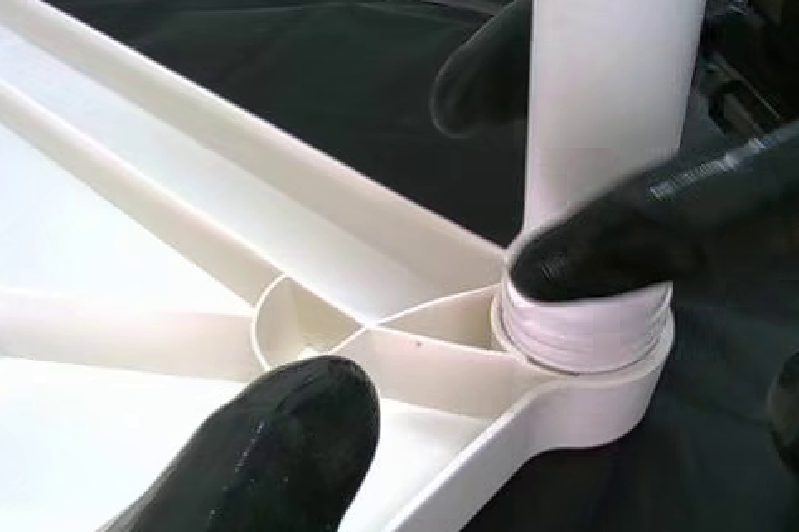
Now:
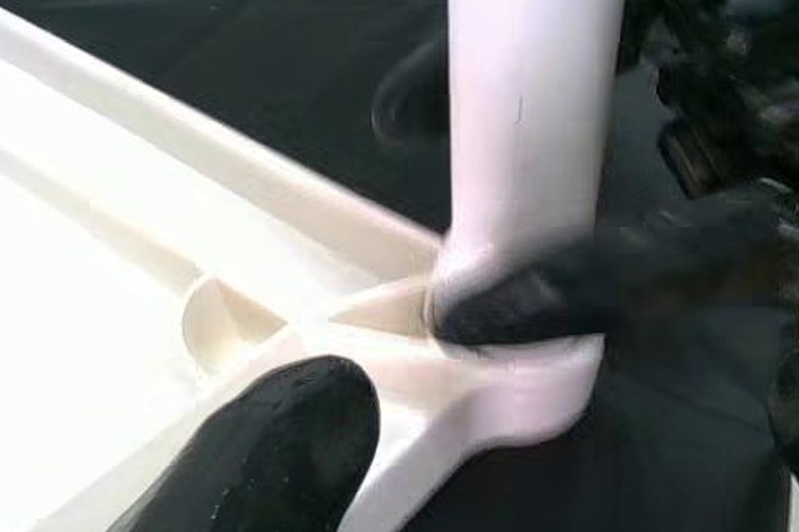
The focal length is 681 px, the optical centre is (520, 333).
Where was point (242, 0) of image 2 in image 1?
[288, 21]
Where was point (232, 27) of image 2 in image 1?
[279, 48]
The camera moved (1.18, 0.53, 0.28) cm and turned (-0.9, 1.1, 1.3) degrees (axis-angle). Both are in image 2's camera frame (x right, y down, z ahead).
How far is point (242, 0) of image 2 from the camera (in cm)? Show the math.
In image 1: (288, 21)
Lens distortion: small
Without the rotation = (288, 21) rotated by (0.9, -1.1, -1.3) degrees = (264, 11)
Shift in x = 264 - 242 = 22 px
Pixels from centre = 264 - 520 = -256 px
Depth = (focal length · move right - pixels from centre · move ahead) / shift = (681 · 1.18 - (-256) · 0.28) / 22 = (803.58 - (-71.68)) / 22 = 875.26 / 22 = 39.8 cm
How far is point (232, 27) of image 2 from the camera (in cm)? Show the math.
In image 1: (279, 48)
Lens distortion: small
Without the rotation = (279, 48) rotated by (0.9, -1.1, -1.3) degrees = (256, 39)
Shift in x = 256 - 232 = 24 px
Pixels from centre = 256 - 520 = -264 px
Depth = (focal length · move right - pixels from centre · move ahead) / shift = (681 · 1.18 - (-264) · 0.28) / 24 = (803.58 - (-73.92)) / 24 = 877.5 / 24 = 36.6 cm
